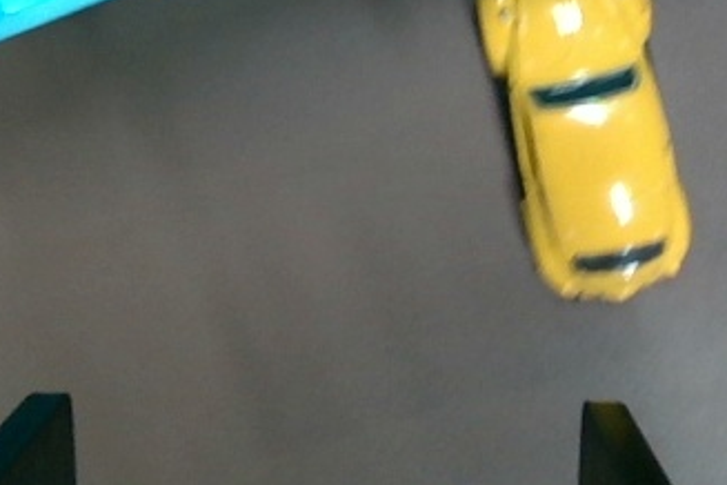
What depth does the camera see the car at? (Unit: mm) Digits only. 237
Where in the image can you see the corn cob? not in this picture
